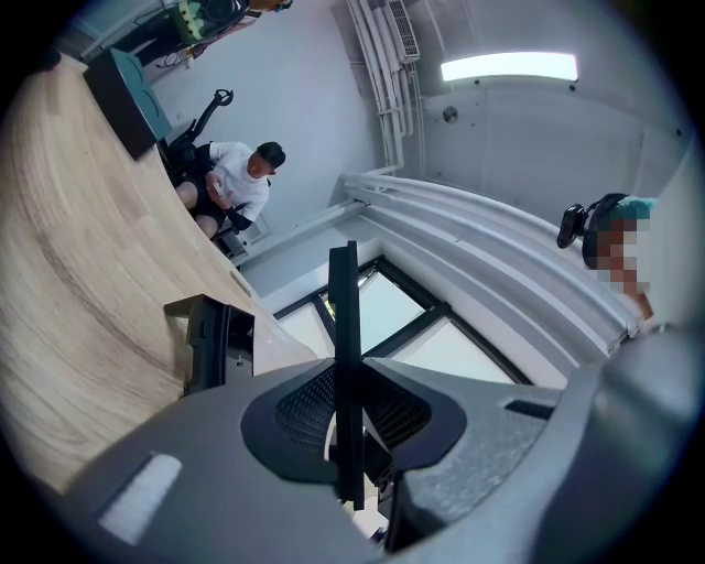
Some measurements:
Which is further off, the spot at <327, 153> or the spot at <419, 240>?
the spot at <327, 153>
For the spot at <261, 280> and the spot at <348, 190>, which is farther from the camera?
the spot at <348, 190>
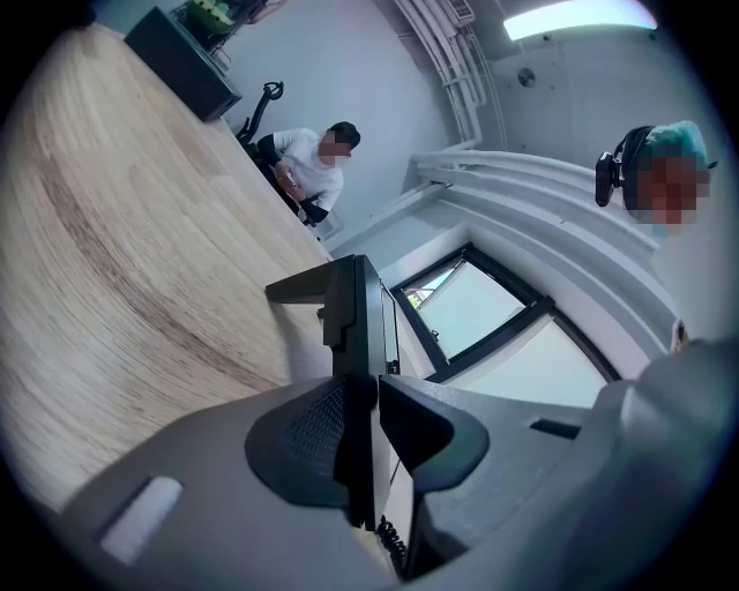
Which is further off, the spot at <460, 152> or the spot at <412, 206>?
the spot at <412, 206>
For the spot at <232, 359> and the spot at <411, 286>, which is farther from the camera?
the spot at <411, 286>
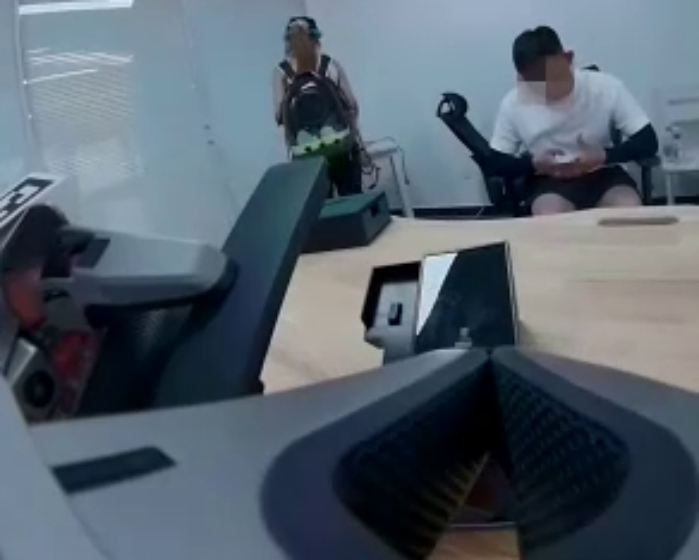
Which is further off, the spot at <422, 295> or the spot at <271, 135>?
the spot at <271, 135>
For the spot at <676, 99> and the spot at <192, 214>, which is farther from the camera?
the spot at <192, 214>
